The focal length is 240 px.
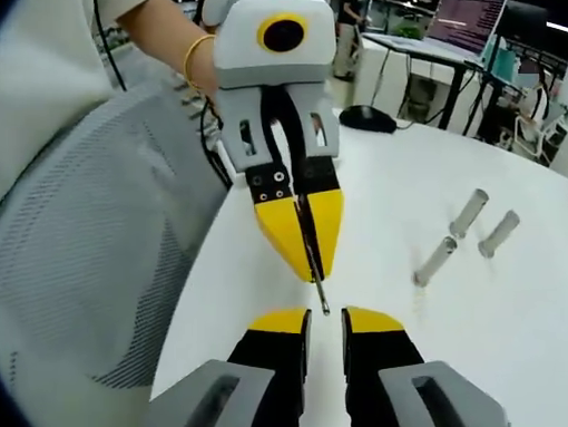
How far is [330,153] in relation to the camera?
0.14 m

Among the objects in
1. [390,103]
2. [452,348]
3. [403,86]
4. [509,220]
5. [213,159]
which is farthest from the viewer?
[390,103]

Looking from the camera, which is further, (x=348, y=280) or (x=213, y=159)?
(x=213, y=159)

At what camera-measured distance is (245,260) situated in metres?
0.22

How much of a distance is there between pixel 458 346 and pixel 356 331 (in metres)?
0.16

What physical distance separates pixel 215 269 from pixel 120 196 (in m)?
0.11

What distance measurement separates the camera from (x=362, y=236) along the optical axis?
23.6cm

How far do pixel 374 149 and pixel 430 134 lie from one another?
6.98 inches

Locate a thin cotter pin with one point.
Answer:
(322,296)

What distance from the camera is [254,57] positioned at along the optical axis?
11.5cm

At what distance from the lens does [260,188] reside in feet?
0.41

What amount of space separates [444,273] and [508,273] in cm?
10.6

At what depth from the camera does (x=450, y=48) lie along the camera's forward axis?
421 mm

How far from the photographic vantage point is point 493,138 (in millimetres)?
1496

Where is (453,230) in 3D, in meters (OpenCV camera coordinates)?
(0.202, 0.022, 0.230)

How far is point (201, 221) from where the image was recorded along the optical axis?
0.26m

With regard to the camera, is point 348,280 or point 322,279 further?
point 348,280

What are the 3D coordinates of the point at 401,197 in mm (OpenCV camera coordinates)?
(150, -19, 276)
